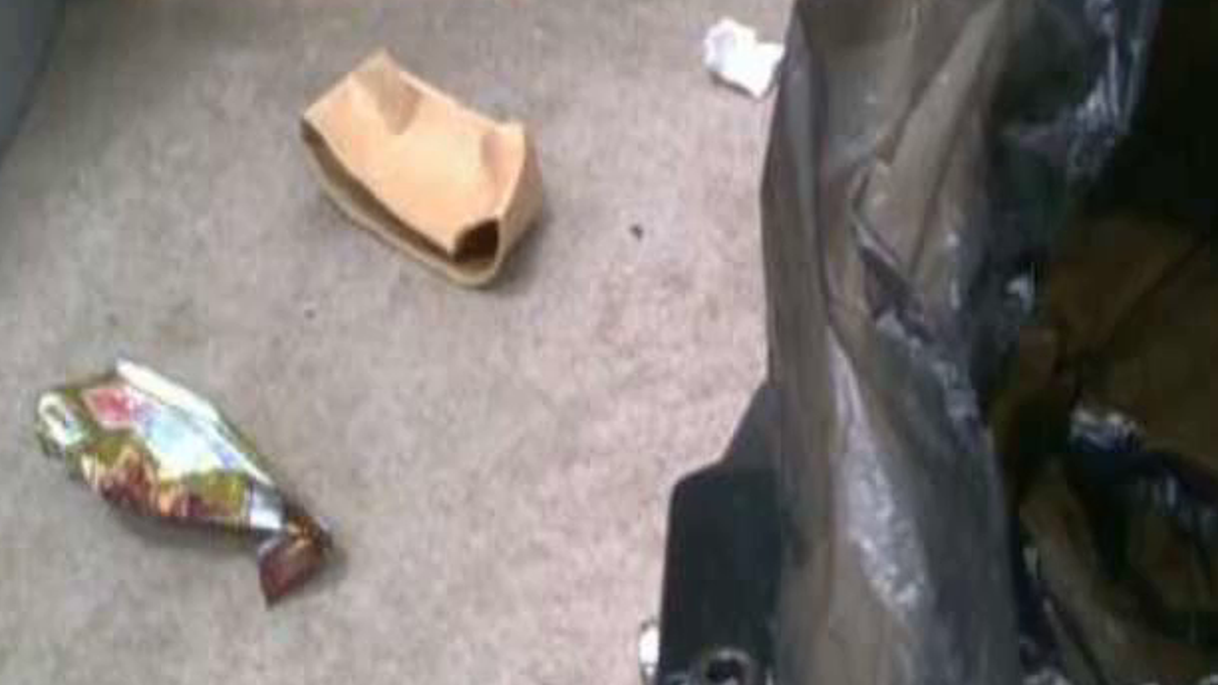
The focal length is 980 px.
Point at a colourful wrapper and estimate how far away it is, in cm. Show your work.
Location: (140, 437)
Opposite edges: (158, 518), (221, 417)
Span in the image = √((221 - 158)² + (518 - 417)²) = 119 px
Physical span ≈ 6.5 cm
Distance = focal length × physical span / span in the image = 980 × 6.5 / 119 = 53.5 cm
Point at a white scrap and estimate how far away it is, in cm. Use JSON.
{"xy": [744, 60], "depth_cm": 83.3}
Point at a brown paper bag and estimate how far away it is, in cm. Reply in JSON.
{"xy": [438, 179], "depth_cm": 68.3}
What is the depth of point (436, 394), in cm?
60.7
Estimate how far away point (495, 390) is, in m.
0.61
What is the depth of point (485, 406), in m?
0.60
